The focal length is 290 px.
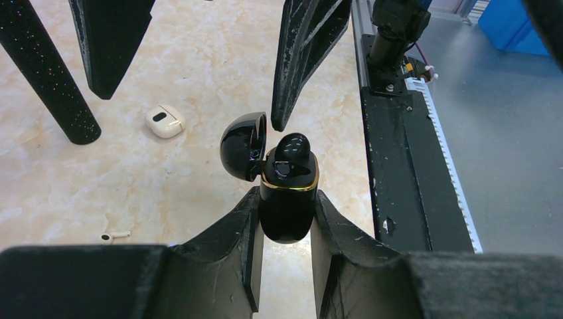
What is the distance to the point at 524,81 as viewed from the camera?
0.593m

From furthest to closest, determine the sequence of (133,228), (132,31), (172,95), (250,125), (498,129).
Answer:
1. (498,129)
2. (172,95)
3. (133,228)
4. (132,31)
5. (250,125)

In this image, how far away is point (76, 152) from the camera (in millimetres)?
368

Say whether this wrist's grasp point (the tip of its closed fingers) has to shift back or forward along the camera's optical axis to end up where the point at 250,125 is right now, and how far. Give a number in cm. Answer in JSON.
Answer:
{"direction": "back", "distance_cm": 3.8}

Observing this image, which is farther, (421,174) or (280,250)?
(421,174)

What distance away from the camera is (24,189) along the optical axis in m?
0.330

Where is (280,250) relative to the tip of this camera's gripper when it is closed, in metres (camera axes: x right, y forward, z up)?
(-0.006, 0.174, -0.083)

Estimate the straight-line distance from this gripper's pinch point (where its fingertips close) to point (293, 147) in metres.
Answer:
0.038

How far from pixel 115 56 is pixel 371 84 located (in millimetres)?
447

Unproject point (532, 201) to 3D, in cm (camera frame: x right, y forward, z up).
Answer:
(34.9, 40.2, -6.0)

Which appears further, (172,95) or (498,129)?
(498,129)

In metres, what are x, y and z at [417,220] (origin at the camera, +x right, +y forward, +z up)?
(0.168, 0.364, -0.078)

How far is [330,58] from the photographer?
1.871 feet

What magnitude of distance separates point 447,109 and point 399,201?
0.780 ft

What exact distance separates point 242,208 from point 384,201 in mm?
305

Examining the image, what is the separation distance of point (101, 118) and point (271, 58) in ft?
1.001

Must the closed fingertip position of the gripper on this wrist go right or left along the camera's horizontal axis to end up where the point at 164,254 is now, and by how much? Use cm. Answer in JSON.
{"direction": "left", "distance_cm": 1.7}

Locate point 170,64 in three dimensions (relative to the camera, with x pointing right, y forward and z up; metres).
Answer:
(-0.202, 0.499, 0.166)

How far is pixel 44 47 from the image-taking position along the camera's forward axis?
283mm

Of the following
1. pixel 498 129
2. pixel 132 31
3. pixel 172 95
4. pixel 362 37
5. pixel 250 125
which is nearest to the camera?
pixel 250 125

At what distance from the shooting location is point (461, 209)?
38.0 centimetres

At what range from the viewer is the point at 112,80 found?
0.151m

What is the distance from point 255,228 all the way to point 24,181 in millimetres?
379

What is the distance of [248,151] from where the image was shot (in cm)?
10.3

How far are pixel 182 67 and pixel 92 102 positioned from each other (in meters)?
0.150

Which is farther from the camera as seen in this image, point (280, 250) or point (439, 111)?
point (439, 111)

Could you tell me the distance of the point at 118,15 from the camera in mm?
146
